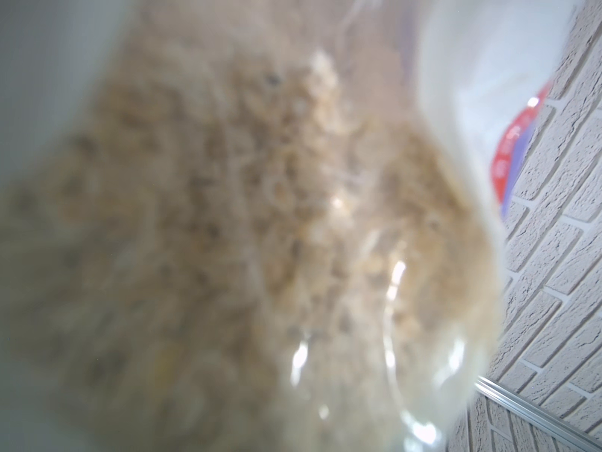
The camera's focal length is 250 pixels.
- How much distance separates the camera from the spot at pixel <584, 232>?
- ~461mm.
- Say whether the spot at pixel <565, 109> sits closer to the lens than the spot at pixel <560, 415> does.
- Yes.
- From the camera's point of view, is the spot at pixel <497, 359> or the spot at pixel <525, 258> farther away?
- The spot at pixel <497, 359>.
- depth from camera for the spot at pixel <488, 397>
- ~667mm.
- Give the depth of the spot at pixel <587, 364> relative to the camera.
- ~527mm.
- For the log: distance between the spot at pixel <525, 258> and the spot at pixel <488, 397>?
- ~397mm.
